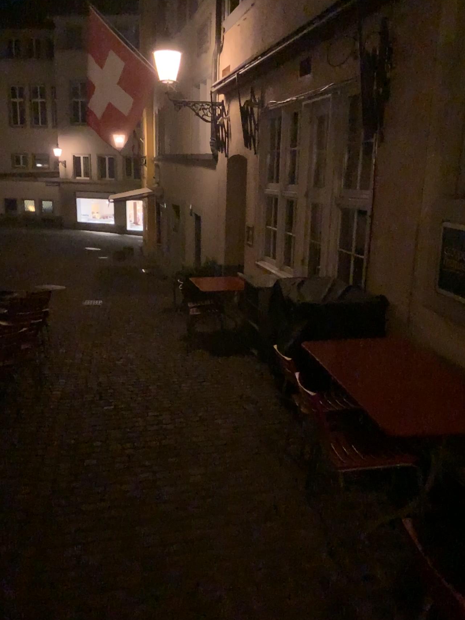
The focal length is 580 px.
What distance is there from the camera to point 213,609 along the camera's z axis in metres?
2.35

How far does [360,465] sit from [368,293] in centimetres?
237

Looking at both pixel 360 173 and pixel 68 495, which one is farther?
pixel 360 173

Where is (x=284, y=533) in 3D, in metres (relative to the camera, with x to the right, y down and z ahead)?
(0.26, 1.12, 2.92)

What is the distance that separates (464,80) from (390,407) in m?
2.00

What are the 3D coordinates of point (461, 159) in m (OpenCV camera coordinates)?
(1.36, -0.89, 3.46)

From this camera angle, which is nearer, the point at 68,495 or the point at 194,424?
the point at 68,495

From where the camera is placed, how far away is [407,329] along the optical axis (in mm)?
4257

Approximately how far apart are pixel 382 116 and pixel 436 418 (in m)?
2.67

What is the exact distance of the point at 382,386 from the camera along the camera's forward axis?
306cm

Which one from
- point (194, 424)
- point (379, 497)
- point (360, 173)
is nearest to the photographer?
point (379, 497)

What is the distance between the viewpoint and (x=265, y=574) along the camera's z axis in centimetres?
258

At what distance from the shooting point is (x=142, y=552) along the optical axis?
2.77m

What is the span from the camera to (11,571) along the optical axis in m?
2.65

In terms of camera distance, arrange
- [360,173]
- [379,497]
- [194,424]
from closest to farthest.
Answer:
[379,497]
[194,424]
[360,173]

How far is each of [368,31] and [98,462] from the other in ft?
12.4

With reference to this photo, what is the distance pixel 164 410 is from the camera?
483 centimetres

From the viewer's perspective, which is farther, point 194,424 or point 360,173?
point 360,173

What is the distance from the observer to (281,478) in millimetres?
3562

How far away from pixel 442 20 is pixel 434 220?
1.22 m

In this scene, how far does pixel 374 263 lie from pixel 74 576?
327 cm

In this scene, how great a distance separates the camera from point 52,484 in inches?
138

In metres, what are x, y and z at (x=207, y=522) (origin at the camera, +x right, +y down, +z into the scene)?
(-0.13, 1.11, 3.03)
